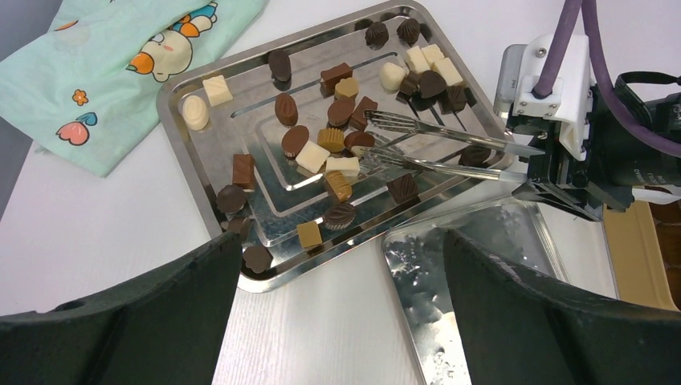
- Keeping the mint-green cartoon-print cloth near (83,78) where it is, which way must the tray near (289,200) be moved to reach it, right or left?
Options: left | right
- left
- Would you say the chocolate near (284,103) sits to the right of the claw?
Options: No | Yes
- No
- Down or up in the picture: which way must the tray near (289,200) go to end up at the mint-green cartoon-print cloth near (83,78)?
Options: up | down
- up
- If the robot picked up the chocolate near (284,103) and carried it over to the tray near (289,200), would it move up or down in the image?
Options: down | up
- down
